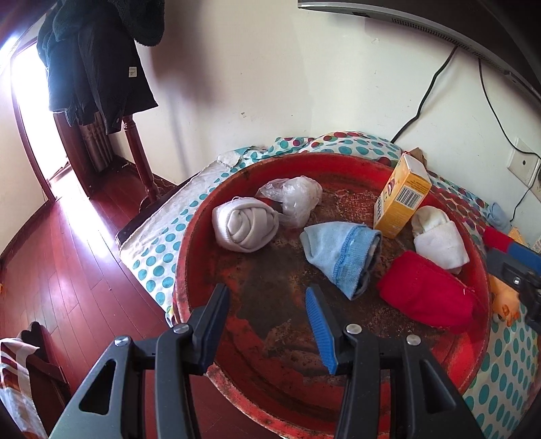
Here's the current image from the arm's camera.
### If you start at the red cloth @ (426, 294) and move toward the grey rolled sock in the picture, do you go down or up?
up

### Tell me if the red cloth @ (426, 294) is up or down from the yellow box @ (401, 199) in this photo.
down

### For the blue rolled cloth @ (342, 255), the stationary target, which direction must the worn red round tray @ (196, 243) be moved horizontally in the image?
right

